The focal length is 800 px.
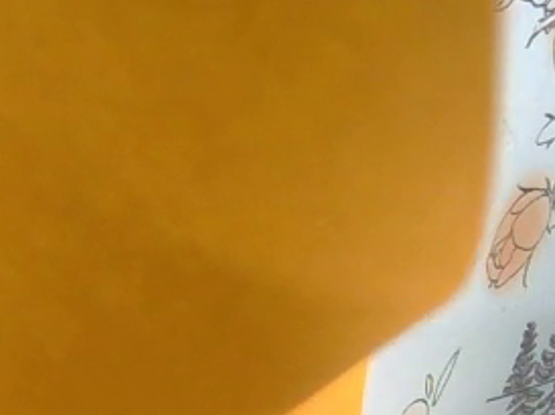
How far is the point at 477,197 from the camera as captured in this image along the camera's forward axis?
0.119 metres

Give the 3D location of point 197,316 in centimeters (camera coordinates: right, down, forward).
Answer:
(-0.8, 1.1, 7.6)

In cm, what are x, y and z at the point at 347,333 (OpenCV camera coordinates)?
(0.8, 1.5, 9.8)

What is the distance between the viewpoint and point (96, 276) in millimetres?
66

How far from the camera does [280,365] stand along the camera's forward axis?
0.089 meters

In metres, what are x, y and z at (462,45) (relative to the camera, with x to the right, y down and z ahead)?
(0.022, -0.019, 0.102)

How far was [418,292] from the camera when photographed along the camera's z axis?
113 millimetres

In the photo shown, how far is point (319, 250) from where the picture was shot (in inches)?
3.47

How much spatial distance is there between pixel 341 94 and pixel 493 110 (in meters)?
0.038

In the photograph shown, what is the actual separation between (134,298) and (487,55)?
0.199ft

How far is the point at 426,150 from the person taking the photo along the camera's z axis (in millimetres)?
102

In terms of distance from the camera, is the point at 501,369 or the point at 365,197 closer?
the point at 365,197

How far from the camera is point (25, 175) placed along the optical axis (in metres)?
0.059

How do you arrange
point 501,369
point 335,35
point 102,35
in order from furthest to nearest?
point 501,369, point 335,35, point 102,35

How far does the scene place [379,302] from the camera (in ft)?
0.335

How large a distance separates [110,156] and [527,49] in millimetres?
73

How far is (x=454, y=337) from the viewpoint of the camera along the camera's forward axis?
13.0 centimetres

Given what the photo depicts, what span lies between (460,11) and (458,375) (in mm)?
64

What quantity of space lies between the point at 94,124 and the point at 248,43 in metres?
0.017

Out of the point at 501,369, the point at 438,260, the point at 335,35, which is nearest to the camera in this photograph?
the point at 335,35

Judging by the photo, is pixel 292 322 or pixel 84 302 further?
pixel 292 322

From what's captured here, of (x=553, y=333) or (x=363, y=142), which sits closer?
(x=363, y=142)
